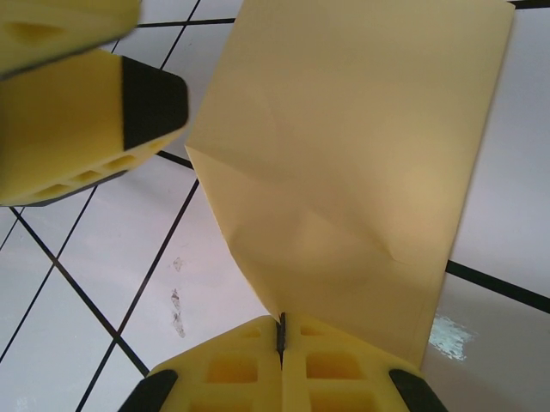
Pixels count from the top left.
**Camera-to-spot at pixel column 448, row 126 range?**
0.121 m

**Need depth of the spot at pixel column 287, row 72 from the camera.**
0.167 m

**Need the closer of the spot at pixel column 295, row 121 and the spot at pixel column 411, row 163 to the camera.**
The spot at pixel column 411, row 163

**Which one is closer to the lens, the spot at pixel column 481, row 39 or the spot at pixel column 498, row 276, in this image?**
The spot at pixel column 498, row 276

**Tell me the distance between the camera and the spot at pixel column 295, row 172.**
0.148 m

